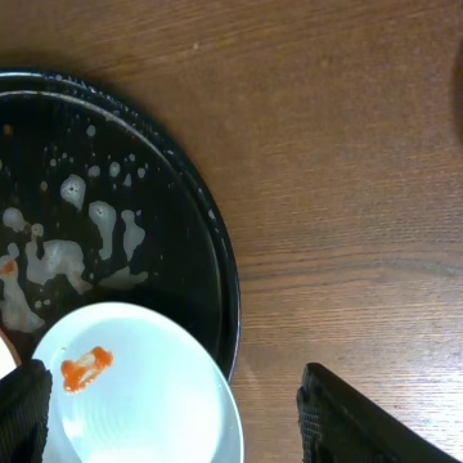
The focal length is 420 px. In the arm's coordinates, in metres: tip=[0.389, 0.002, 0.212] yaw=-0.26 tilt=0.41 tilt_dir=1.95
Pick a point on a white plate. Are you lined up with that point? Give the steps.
White plate: pixel (153, 413)
Going straight down, the gripper lands at: (247, 247)
Gap right in the image ≈ -0.070 m
Gap up in the image ≈ -0.134 m
Image right, in the arm's axes = (cos(yaw), sin(yaw)) = (cos(-0.26), sin(-0.26)) = (0.966, -0.257)
Image up, in the arm's axes = (-sin(yaw), cos(yaw)) = (0.257, 0.966)
Move = gap right × image right + gap up × image up = -0.070 × (0.966, -0.257) + (-0.134) × (0.257, 0.966) = (-0.102, -0.111) m
Goal = tip + move = (0.389, 0.002) + (-0.102, -0.111) = (0.287, -0.109) m
Distance to move = √((-0.102)² + (-0.111)²) = 0.151 m
Lined up (within 0.02 m)? 0.151 ≥ 0.02, so no
